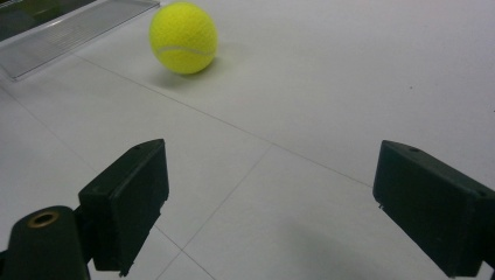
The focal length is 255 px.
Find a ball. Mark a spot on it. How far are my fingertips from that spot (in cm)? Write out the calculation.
Where the fingertips would meet: at (267, 154), depth ≈ 11.2 cm
Ball: at (182, 37), depth ≈ 22.8 cm
Forward = object depth - fingertip depth = 22.8 - 11.2 = 11.6 cm
Right of the fingertips ≈ -6.7 cm
Down from the fingertips ≈ -9.8 cm
Distance = √(forward² + right² + down²) = √(11.6² + (-6.7)² + (-9.8)²) = 16.6 cm
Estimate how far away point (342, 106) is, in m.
0.20
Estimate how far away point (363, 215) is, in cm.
14.1
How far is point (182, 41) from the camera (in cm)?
22.9
